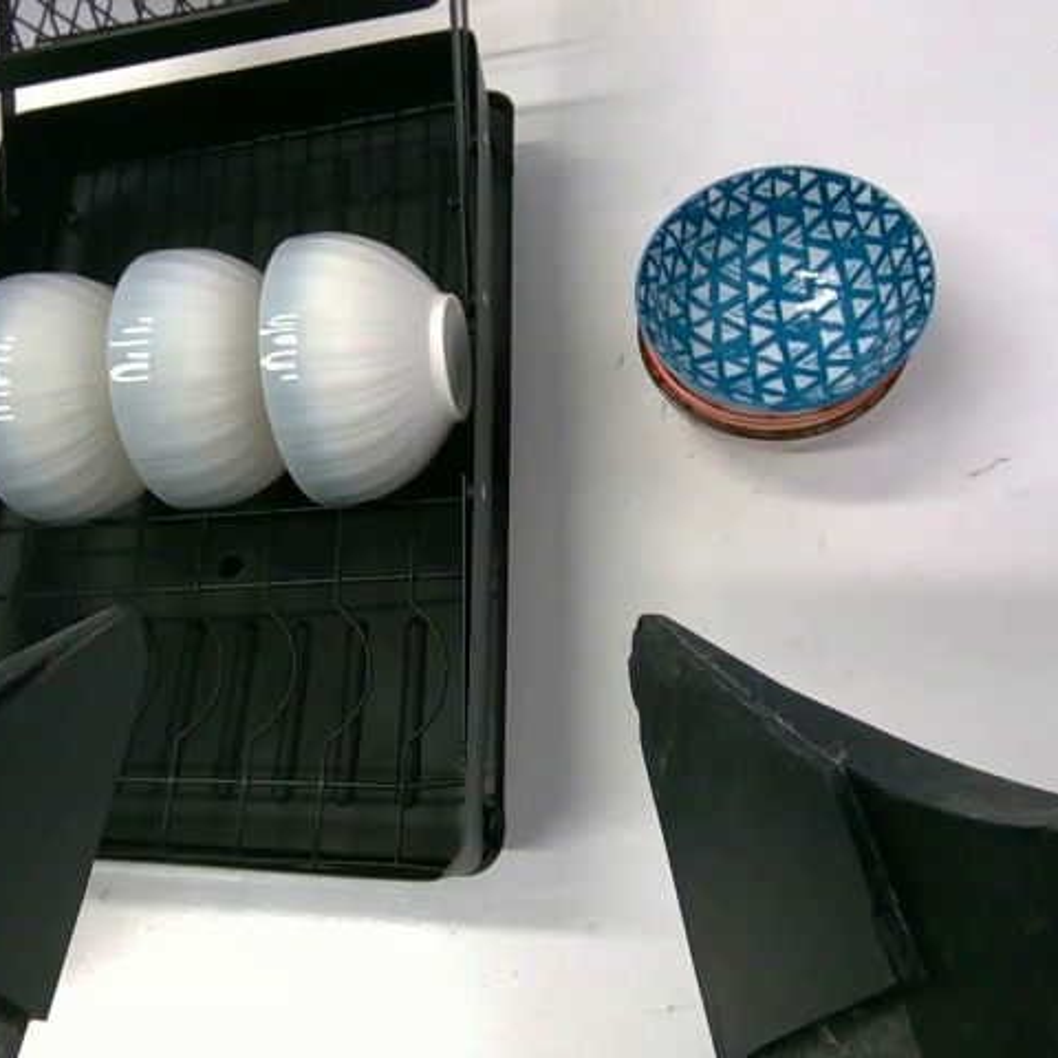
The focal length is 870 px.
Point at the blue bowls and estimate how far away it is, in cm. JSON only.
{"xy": [785, 292], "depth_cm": 41.0}
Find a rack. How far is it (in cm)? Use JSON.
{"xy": [263, 728], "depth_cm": 40.9}
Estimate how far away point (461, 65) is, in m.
0.408
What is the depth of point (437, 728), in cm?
39.7
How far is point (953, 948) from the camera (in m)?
0.060
